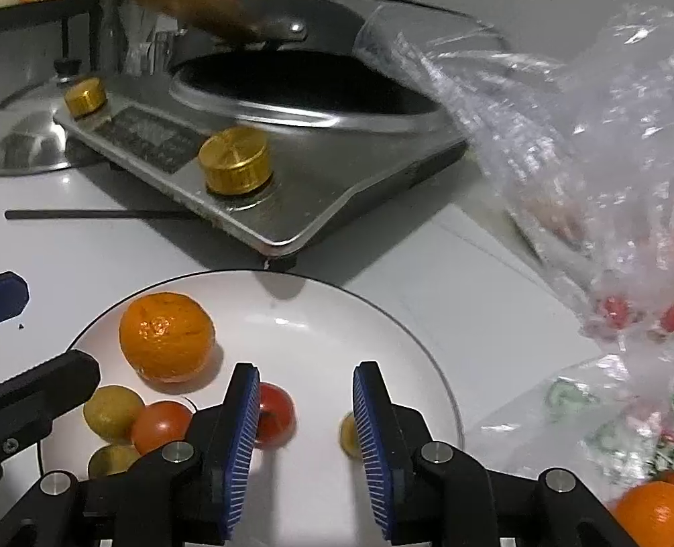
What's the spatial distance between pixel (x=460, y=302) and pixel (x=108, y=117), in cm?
Estimated: 32.1 centimeters.
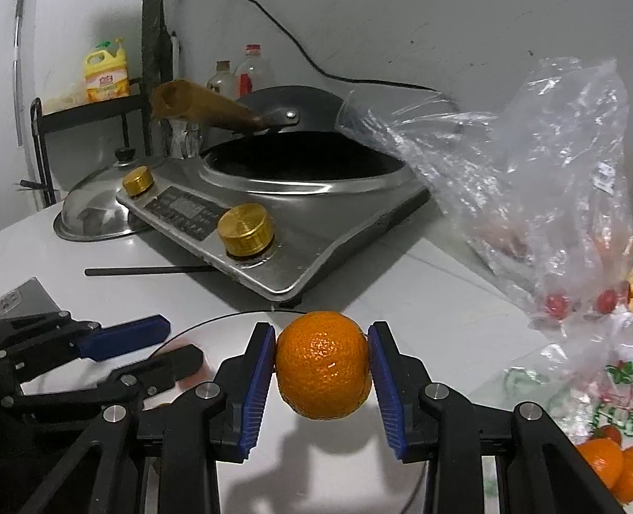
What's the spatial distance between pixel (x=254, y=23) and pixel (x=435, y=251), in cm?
Estimated: 69.9 centimeters.
